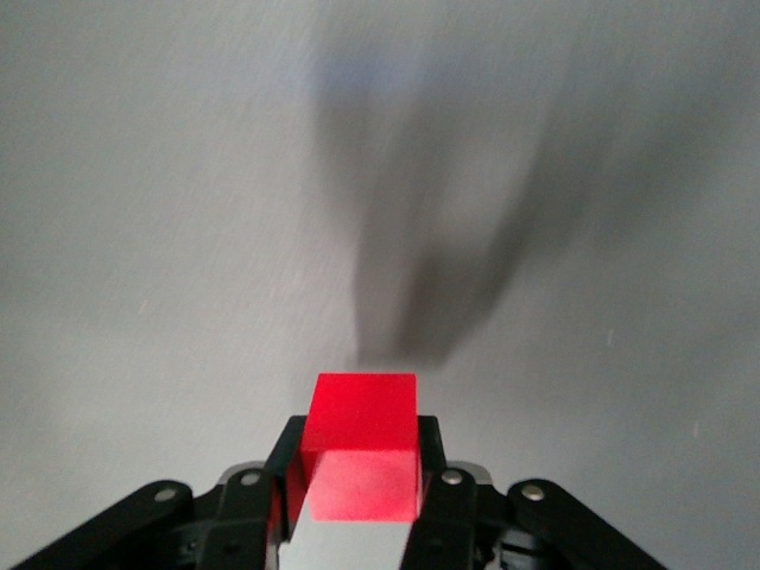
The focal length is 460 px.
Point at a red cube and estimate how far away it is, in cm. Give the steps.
Location: (360, 444)
Opposite edges: (359, 521), (361, 374)
Size in pixels = sqrt((361 - 359)**2 + (521 - 374)**2) = 147 px
Actual size ~ 4.5 cm
Depth = focal length * actual size / size in pixels = 460 * 4.5 / 147 = 14.1 cm
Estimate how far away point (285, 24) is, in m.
0.131
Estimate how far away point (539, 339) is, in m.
0.176
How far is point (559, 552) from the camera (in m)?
0.090
